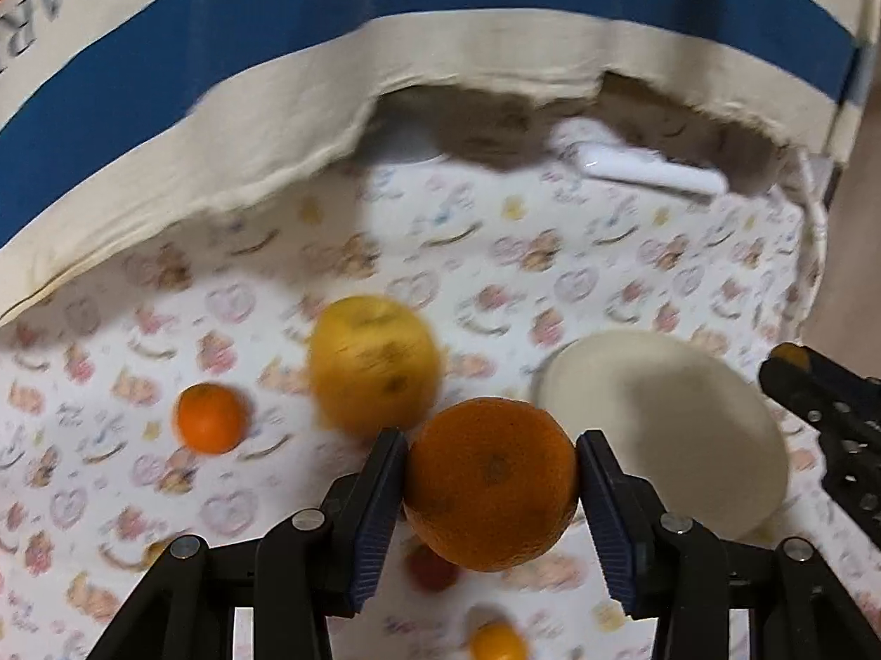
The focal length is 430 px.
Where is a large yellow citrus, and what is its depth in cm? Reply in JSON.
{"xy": [374, 354], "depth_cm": 22.9}
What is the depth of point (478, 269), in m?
0.313
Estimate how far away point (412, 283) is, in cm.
30.4
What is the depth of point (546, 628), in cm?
18.0
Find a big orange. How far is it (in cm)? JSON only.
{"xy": [491, 467], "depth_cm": 10.2}
